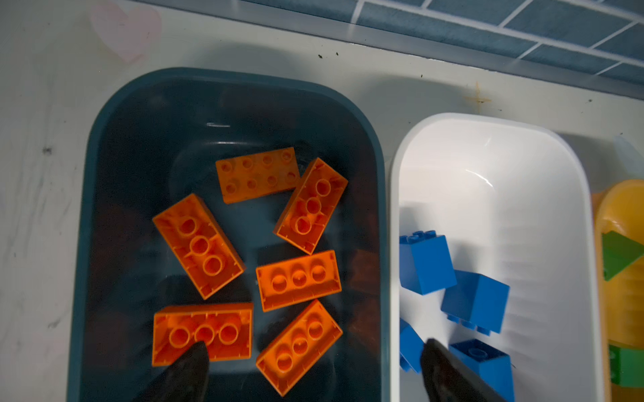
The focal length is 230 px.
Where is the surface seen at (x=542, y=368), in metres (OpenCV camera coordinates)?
(0.190, 0.118, 0.187)

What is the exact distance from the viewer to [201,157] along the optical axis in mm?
183

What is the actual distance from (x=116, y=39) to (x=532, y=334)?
41.8 centimetres

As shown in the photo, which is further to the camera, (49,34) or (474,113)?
(474,113)

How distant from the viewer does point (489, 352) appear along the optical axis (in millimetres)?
195

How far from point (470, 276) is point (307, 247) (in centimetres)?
14.4

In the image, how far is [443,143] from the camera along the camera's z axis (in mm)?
176

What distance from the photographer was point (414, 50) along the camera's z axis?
245mm

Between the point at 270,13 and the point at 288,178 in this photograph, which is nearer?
the point at 288,178

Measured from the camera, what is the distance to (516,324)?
8.17 inches

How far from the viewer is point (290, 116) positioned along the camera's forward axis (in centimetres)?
16.4

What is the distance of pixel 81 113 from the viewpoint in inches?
6.86

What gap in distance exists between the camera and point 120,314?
5.19 inches

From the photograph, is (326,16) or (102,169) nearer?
(102,169)

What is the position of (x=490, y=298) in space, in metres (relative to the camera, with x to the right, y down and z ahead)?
(0.146, 0.063, 0.186)

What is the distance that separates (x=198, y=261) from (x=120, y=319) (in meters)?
0.050

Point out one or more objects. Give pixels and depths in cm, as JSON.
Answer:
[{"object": "dark teal tub", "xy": [91, 174], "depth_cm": 11.4}]

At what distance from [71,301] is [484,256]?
1.158 ft
